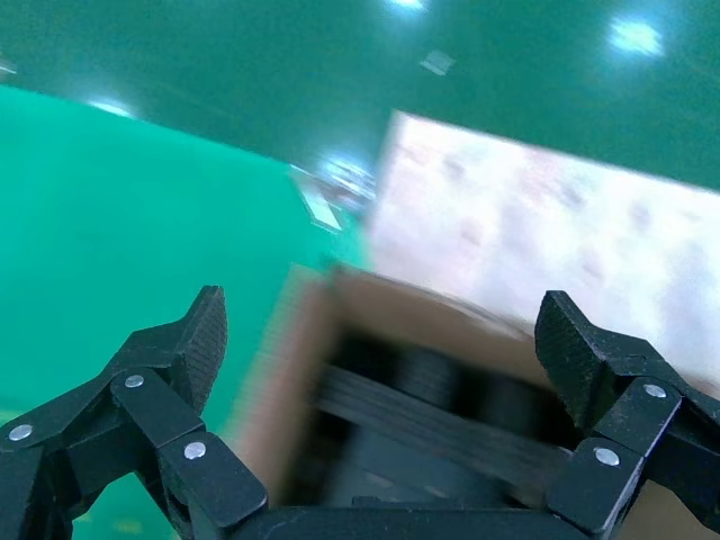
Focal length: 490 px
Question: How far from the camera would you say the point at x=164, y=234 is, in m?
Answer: The point at x=164, y=234 sits about 0.565 metres away.

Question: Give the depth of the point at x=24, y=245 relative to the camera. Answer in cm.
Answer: 57.6 centimetres or so.

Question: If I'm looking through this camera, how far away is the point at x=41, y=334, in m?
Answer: That's 0.550 metres.

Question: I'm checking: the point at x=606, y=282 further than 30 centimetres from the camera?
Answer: yes

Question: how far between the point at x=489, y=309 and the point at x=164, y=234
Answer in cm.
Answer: That's roughly 37.5 centimetres.

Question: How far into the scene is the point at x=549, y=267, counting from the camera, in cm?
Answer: 52.2 centimetres, roughly.

